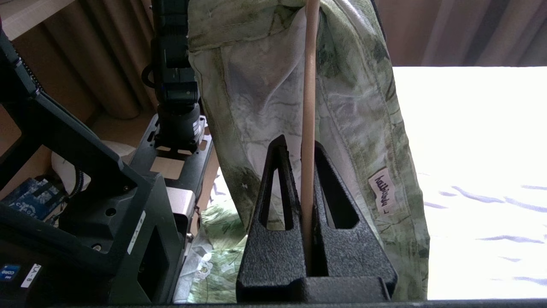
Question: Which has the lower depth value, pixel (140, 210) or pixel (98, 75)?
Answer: Pixel (140, 210), I think.

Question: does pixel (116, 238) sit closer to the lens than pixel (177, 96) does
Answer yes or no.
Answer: Yes

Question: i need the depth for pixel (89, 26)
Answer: Approximately 147.8 centimeters.

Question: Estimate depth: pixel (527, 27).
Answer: 114.9 centimeters.

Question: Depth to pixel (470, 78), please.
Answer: Estimated at 72.1 centimeters.

